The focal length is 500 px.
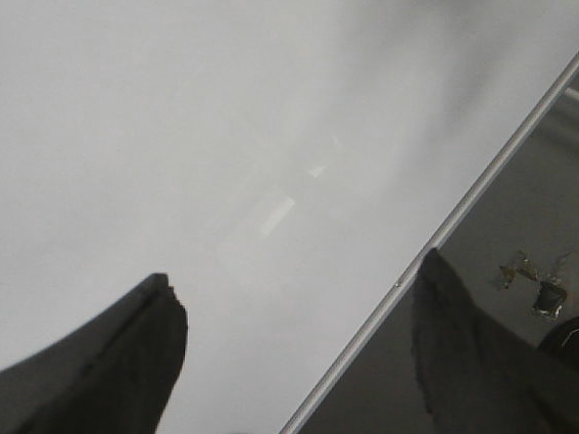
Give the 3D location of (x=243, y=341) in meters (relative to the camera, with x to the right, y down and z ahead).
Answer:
(-0.035, 0.095, 0.387)

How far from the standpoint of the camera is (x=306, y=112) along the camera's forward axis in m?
0.351

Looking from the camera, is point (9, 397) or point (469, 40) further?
point (469, 40)

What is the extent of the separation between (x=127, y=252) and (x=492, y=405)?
0.893 feet

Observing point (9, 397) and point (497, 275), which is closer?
point (9, 397)

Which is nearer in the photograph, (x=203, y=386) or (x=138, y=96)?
(x=138, y=96)

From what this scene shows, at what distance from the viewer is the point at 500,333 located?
87 millimetres

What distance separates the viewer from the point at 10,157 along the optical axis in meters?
0.267

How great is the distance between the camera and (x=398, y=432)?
41.84 inches

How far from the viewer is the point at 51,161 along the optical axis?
0.912 ft

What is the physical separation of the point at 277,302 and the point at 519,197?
3.038 feet

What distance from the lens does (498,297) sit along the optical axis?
3.574 ft

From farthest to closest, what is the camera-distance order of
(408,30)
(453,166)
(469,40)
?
(453,166), (469,40), (408,30)

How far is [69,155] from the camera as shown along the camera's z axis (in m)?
0.282

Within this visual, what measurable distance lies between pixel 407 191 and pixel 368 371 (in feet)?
2.544

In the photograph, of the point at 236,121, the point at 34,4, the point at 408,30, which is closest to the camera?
the point at 34,4

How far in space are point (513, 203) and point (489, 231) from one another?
85 millimetres

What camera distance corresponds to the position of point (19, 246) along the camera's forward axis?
28.4 cm

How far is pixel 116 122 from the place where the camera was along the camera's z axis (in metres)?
0.289

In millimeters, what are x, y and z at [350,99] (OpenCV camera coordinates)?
(45, -87, 367)

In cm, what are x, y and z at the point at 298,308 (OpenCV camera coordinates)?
(0.7, 7.4, 40.5)

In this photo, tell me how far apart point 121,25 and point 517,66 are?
1.136 feet

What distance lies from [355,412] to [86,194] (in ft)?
3.098
